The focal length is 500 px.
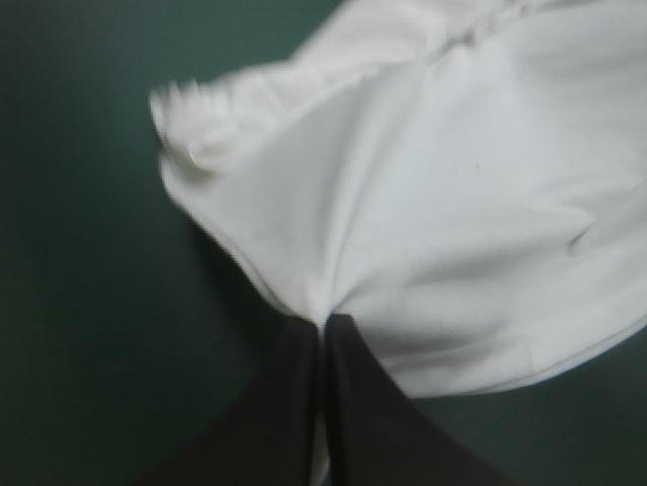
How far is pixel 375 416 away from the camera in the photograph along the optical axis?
0.07 meters

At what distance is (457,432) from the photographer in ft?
1.03

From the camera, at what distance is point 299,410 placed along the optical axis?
0.08 metres

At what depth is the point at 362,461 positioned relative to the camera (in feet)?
0.21

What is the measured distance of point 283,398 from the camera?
8.0cm

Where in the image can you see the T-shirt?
(445, 212)

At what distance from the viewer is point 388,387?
0.272ft

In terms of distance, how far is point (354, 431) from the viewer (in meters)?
0.07

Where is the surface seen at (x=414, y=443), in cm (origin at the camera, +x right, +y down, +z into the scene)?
(1.3, 3.0, 6.8)

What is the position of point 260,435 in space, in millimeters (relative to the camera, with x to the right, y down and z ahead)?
(-8, 30, 70)

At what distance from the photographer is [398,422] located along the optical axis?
0.241ft
